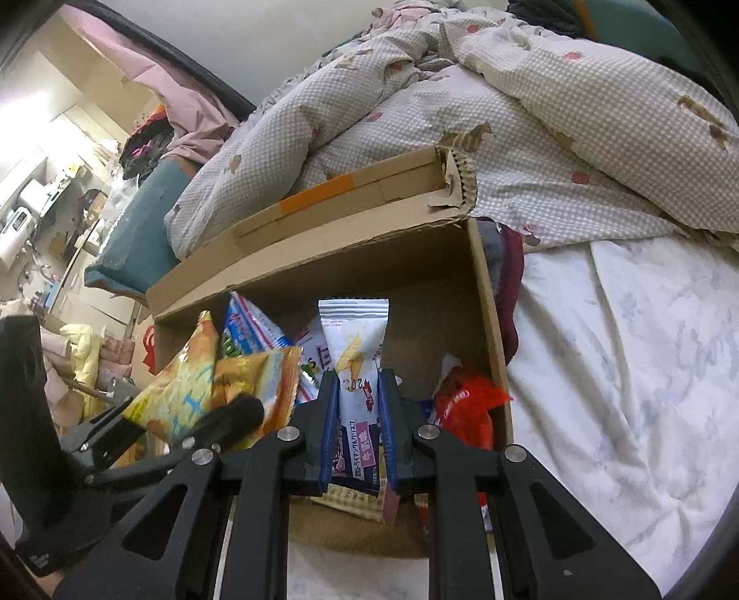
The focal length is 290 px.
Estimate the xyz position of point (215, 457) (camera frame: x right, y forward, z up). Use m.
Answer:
(-0.040, 0.064, -0.042)

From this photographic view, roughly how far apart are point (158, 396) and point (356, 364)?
0.352ft

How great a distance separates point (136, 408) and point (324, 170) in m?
0.393

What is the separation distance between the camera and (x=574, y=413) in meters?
0.159

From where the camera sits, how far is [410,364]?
0.736 feet

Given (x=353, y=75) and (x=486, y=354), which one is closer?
(x=486, y=354)

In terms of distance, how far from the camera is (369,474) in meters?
0.106

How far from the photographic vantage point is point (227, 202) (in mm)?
367

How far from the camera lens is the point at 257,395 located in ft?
0.479

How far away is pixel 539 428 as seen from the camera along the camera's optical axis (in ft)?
0.568

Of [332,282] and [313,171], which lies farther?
[313,171]

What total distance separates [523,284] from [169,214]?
25.08 inches

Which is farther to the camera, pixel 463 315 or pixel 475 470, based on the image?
pixel 463 315

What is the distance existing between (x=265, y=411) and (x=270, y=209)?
26.6cm

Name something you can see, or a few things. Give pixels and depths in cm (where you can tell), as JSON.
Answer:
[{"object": "teal pillow", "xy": [139, 231], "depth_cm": 47.8}, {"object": "white bed sheet", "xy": [624, 369]}, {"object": "slim white snack pack", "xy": [354, 351], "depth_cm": 10.9}]

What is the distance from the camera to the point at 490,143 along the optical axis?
0.915 feet

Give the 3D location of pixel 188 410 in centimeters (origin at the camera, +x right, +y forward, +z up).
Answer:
(-8.5, 11.7, -5.1)

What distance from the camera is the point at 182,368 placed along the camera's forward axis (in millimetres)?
128
